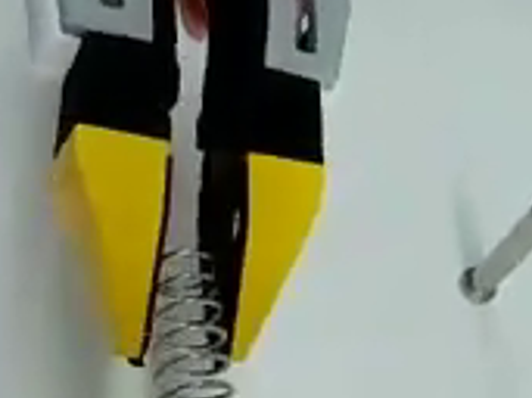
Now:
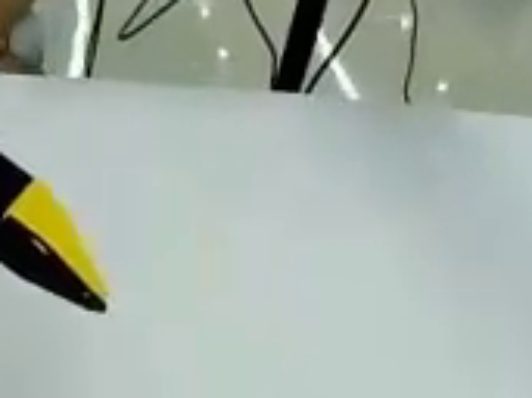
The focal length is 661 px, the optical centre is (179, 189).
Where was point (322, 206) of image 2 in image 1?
[527, 7]
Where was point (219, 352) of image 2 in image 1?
[459, 102]
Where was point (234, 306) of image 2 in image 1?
[466, 68]
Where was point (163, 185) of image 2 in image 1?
out of view
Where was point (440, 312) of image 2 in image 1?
out of view
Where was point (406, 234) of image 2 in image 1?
out of view
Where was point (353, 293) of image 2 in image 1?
out of view
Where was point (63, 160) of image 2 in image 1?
out of view
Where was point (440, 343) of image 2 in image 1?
out of view
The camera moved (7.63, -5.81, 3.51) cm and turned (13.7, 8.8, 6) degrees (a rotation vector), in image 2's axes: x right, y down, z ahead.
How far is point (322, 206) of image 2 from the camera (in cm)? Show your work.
Same point in image 1: (527, 7)
Lens distortion: too large to triangulate
Estimated depth ≈ 43.2 cm
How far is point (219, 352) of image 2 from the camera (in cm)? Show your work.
Same point in image 1: (459, 102)
Lens distortion: too large to triangulate
Estimated depth ≈ 31.8 cm
